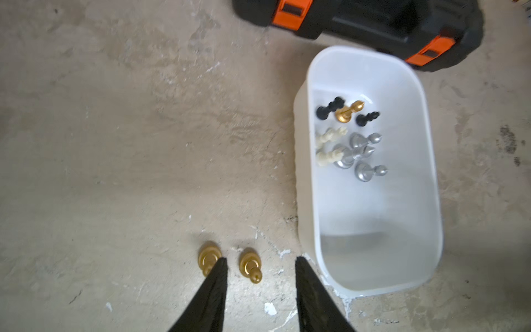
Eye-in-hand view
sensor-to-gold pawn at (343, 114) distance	26.0cm
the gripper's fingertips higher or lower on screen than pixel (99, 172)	lower
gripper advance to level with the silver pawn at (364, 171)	16.6cm
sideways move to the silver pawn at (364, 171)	right by 14.1cm
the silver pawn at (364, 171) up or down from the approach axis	down
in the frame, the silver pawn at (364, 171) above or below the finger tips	above
